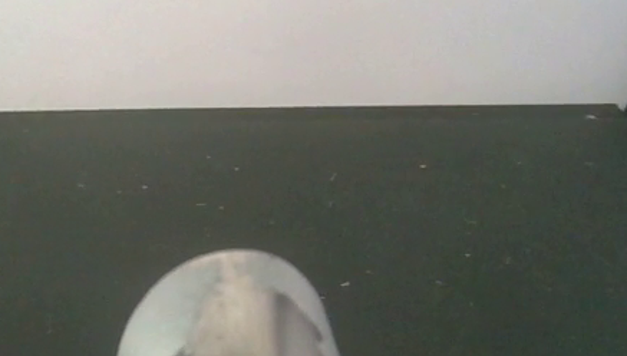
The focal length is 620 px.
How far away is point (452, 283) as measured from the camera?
0.428 meters

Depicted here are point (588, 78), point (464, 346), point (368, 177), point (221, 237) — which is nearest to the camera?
point (464, 346)

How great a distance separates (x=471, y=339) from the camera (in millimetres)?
397

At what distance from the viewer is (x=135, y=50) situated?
1.644 ft

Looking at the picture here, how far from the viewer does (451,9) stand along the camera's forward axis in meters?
0.525

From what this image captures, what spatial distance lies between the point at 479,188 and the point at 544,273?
8.5 cm

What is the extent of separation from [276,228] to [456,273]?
126 millimetres

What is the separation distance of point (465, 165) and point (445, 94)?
0.307 ft

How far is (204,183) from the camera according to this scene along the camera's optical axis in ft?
1.531

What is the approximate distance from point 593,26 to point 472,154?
14.8 cm

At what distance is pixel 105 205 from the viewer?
43.7cm

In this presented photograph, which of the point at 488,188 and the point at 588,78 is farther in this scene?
the point at 588,78

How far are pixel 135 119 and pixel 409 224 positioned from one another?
239 millimetres

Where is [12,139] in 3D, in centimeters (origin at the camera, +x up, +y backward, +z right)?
(3.2, -47.7, -24.4)

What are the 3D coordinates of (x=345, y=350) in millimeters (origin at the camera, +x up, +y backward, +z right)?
(-105, -378, 18)

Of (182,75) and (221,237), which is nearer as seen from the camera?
(221,237)

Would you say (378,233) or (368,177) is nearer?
(378,233)

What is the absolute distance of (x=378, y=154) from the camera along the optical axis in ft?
1.691

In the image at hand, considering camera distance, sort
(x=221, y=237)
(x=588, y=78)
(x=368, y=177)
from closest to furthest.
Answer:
(x=221, y=237) < (x=368, y=177) < (x=588, y=78)

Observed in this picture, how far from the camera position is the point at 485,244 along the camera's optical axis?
45.7cm

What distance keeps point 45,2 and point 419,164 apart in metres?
0.318

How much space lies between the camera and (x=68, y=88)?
1.687ft

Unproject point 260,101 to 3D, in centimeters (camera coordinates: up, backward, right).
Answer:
(6.8, -55.7, -4.9)
